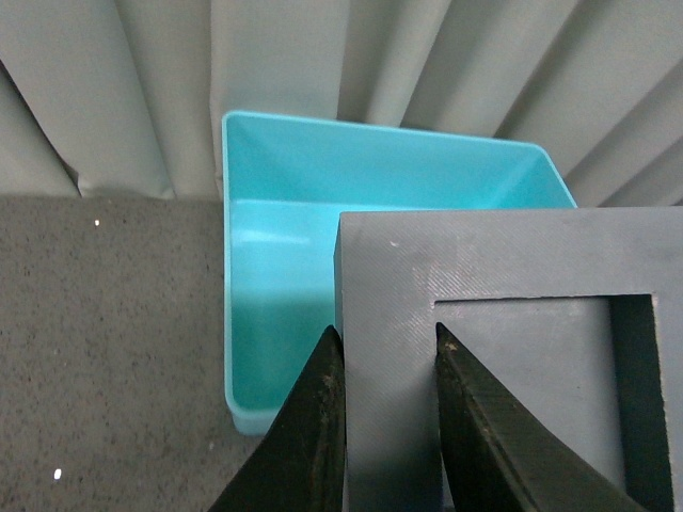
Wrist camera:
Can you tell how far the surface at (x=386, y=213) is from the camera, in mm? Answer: about 91 millimetres
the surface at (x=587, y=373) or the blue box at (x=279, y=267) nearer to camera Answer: the surface at (x=587, y=373)
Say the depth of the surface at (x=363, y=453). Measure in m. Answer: about 0.085 metres
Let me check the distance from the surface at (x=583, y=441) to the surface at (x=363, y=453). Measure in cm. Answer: about 5.7 centimetres
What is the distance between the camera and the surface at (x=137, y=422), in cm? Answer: about 29.5 centimetres
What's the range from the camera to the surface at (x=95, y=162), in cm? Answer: about 33.3 centimetres
